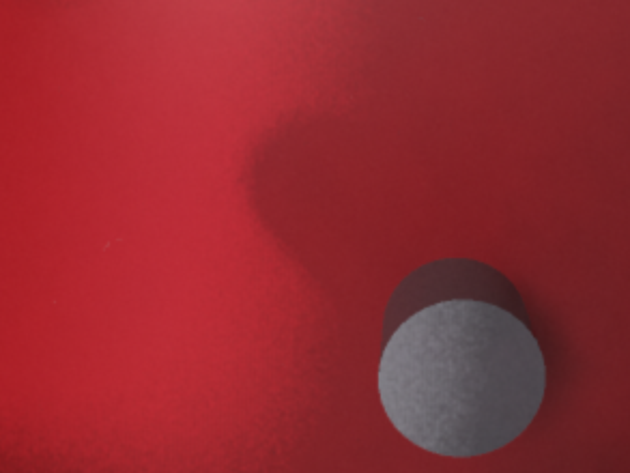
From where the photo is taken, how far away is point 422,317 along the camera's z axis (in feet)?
0.434

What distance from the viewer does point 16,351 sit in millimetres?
161

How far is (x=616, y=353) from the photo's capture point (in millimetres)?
152

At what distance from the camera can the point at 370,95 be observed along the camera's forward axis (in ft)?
0.478

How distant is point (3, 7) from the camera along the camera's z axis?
148mm

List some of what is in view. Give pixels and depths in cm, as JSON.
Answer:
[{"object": "cylinder", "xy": [459, 360], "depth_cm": 13.4}, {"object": "bin", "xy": [381, 54], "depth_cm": 14.4}]

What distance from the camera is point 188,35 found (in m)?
0.146

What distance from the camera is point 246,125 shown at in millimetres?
149
